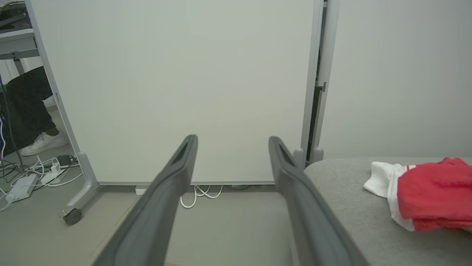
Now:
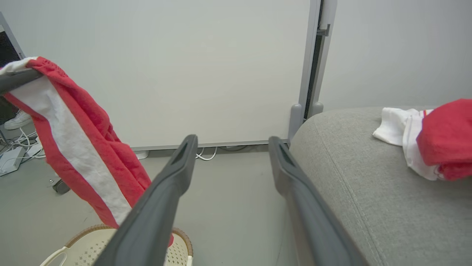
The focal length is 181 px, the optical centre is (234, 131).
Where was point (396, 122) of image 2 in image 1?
[383, 175]
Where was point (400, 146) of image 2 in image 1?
[386, 198]
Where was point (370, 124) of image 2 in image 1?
[362, 176]
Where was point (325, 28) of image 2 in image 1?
[322, 85]
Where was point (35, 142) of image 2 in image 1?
[49, 170]
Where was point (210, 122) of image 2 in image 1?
[218, 162]
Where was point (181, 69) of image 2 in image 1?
[196, 115]
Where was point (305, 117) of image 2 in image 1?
[307, 161]
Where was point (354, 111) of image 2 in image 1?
[349, 162]
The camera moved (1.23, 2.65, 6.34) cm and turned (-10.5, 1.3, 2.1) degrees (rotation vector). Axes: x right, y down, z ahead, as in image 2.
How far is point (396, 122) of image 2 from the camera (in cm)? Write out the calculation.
In image 1: (383, 175)
Lens distortion: too large to triangulate
Depth by eye ≈ 28.7 cm
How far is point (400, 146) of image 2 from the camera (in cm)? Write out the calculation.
In image 1: (386, 198)
Lens distortion: too large to triangulate
Depth by eye ≈ 26.2 cm
